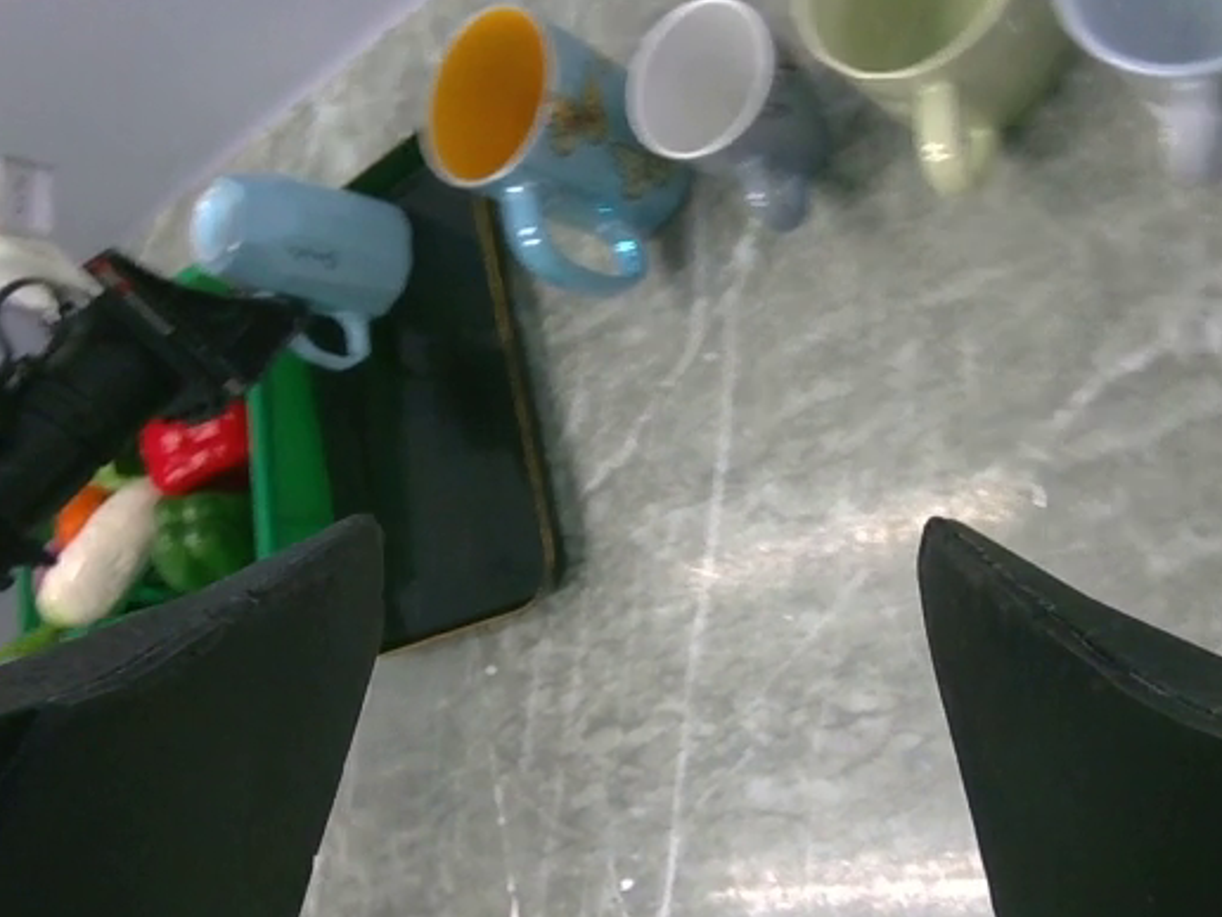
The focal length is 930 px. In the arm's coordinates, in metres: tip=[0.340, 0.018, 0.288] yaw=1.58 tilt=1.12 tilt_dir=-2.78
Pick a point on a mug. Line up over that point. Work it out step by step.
Mug: at (500, 103)
Going straight down, the gripper lands at: (1076, 542)
Gap right in the picture ≈ -0.235 m
Gap up in the picture ≈ 0.212 m
Picture right, in the arm's axes = (cos(yaw), sin(yaw)) = (cos(1.58), sin(1.58)) = (-0.009, 1.000)
Picture up, in the arm's axes = (-sin(yaw), cos(yaw)) = (-1.000, -0.009)
Move = gap right × picture right + gap up × picture up = -0.235 × (-0.009, 1.000) + 0.212 × (-1.000, -0.009) = (-0.210, -0.237) m
New position = tip + move = (0.340, 0.018) + (-0.210, -0.237) = (0.130, -0.219) m
Length of the move = √((-0.210)² + (-0.237)²) = 0.317 m
Lined up already (within 0.02 m)? 0.317 ≥ 0.02, so no
